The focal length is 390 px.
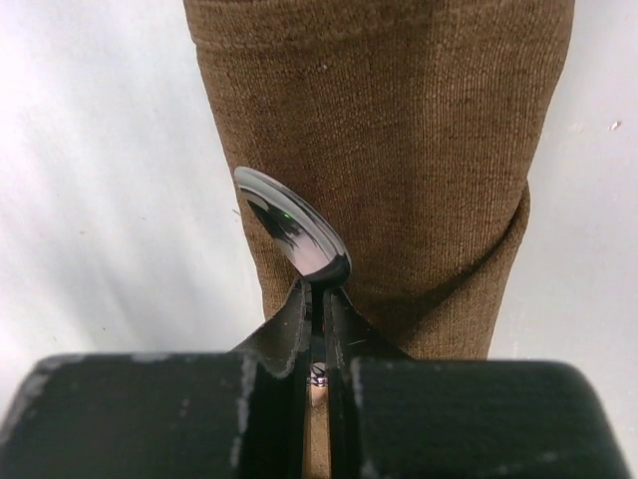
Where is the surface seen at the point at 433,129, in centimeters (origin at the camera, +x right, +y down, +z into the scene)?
(3.1, -3.2, 10.9)

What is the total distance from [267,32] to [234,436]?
0.327 ft

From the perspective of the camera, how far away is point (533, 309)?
142mm

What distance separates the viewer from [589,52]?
0.102m

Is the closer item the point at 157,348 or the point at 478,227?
the point at 478,227

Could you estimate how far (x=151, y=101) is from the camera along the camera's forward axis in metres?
0.141

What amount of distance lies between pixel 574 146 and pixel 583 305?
0.191ft

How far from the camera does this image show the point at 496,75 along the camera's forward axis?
0.098m

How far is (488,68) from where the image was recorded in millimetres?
98

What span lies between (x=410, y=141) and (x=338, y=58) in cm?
3.0

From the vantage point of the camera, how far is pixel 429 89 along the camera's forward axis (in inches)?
4.12

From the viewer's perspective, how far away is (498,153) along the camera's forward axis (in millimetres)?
106

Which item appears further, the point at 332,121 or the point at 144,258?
the point at 144,258

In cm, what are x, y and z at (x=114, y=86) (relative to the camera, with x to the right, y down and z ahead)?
(-7.7, -5.7, 14.2)

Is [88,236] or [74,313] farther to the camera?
[74,313]

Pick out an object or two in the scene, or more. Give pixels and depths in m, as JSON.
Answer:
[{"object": "spoon", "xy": [290, 235], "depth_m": 0.127}]

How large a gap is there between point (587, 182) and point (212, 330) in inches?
6.49

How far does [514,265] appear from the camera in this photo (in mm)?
136
